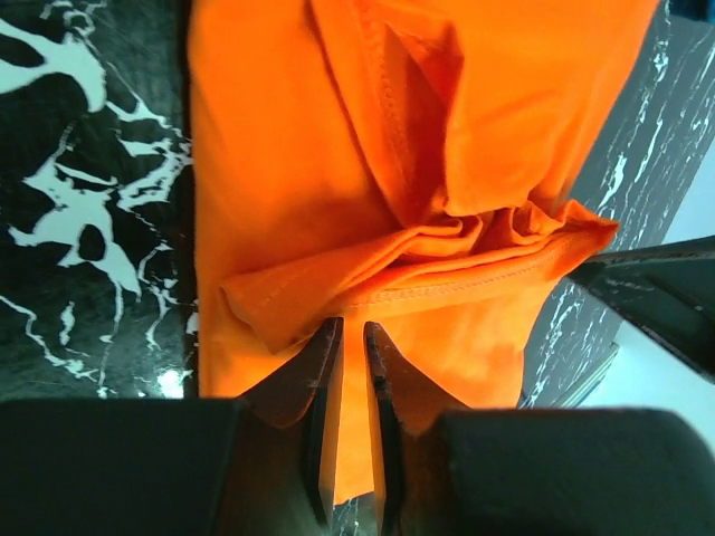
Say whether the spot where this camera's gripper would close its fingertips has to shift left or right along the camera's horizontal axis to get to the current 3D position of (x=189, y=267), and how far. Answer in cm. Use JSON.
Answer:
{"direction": "left", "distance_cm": 4.8}

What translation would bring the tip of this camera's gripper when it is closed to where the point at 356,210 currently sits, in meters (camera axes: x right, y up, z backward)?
(0.001, 0.040, 0.003)

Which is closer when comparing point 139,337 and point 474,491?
point 474,491

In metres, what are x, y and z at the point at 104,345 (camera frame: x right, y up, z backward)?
(-0.071, -0.021, -0.121)

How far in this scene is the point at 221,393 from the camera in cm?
14.6

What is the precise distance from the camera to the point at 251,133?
111 mm

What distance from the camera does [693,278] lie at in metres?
0.21

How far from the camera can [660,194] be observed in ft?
1.46

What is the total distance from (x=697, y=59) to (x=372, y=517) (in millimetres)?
427

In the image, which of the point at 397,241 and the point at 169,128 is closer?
the point at 169,128

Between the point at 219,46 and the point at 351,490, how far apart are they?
0.22 metres

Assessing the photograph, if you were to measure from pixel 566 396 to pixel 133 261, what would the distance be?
0.66 m

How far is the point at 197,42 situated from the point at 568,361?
540 mm

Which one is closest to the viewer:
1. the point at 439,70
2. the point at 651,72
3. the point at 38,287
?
the point at 38,287

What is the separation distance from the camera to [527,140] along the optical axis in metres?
0.17

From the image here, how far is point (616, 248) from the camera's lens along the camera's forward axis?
1.395 feet

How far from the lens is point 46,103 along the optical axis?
0.09m

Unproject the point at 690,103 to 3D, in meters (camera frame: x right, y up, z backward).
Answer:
(0.284, 0.145, -0.368)

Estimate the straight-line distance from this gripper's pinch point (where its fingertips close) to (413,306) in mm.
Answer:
29

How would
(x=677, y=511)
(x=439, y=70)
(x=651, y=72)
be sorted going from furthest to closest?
1. (x=651, y=72)
2. (x=439, y=70)
3. (x=677, y=511)

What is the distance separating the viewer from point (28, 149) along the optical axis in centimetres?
8.9

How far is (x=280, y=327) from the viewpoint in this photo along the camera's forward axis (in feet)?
0.40

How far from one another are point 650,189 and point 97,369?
46.8cm

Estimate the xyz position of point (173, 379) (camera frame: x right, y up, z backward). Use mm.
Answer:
(-61, -35, -142)

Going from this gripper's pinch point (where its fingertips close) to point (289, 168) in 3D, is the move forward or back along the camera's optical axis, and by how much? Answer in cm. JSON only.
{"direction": "back", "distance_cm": 2.6}

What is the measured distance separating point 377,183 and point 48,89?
0.298 feet

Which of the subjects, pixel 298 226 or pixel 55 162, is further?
pixel 298 226
